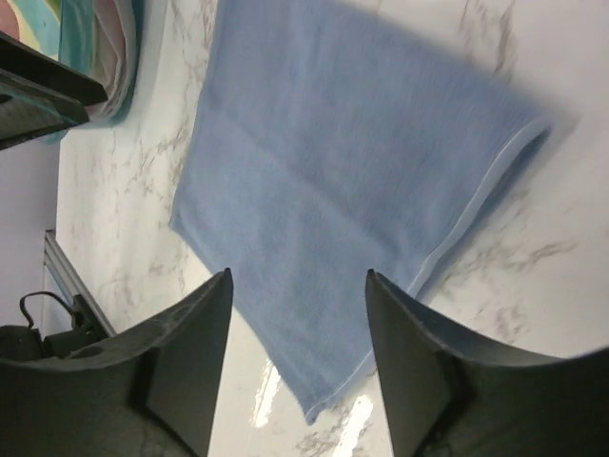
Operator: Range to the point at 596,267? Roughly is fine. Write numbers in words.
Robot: Sixteen centimetres
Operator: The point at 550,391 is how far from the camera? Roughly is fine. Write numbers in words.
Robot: Four centimetres
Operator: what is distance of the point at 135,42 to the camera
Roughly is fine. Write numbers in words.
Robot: Forty-one centimetres
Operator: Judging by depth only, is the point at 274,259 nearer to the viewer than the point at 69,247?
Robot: Yes
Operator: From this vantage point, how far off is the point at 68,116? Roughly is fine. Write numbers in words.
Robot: Twenty-one centimetres
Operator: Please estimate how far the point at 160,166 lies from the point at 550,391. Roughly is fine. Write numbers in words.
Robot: Forty-two centimetres
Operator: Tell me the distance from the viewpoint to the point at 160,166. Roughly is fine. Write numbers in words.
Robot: Forty-one centimetres
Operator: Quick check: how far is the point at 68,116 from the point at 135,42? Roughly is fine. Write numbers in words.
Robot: Twenty-six centimetres
